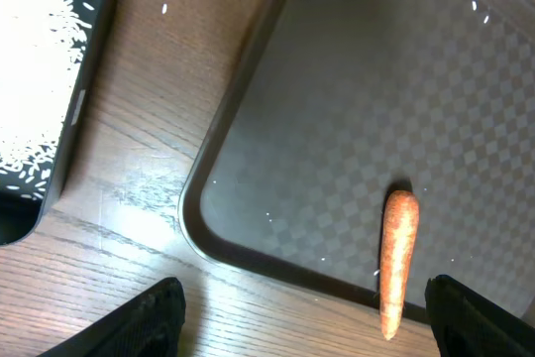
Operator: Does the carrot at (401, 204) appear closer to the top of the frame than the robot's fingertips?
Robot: Yes
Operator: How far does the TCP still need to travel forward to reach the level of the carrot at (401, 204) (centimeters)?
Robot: Around 17.0 centimeters
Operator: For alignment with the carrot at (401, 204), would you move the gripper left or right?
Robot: Right
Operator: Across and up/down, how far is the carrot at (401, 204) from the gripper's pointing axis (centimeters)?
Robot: 8.3 centimeters to the right, then 7.1 centimeters down
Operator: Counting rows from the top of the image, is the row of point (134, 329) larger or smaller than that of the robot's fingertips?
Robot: Larger
